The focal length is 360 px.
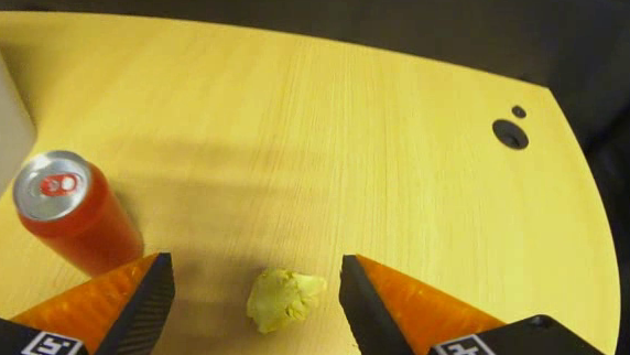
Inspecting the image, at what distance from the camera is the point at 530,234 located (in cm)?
31.0

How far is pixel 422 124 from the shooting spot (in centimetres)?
37.5

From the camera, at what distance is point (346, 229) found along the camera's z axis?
0.281 meters

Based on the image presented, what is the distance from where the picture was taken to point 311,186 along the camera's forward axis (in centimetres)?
30.0

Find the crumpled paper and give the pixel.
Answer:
(283,299)

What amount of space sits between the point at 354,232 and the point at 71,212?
0.207 m

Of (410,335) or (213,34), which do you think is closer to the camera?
(410,335)

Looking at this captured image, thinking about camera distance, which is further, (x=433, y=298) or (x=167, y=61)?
(x=167, y=61)

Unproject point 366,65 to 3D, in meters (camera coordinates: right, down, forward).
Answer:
(0.070, -0.158, 0.425)

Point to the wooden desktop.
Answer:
(307, 105)

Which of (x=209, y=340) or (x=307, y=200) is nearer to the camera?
(x=209, y=340)

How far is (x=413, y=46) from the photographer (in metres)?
0.442

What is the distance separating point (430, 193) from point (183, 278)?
227mm

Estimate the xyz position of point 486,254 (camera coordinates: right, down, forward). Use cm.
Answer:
(15.8, 8.3, 28.9)

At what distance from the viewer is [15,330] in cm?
6.2

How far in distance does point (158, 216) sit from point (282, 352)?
0.490 feet

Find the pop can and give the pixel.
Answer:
(74, 211)

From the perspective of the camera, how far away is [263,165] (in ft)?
0.996

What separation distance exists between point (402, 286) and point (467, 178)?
9.71 inches

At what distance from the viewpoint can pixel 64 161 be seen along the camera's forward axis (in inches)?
5.76
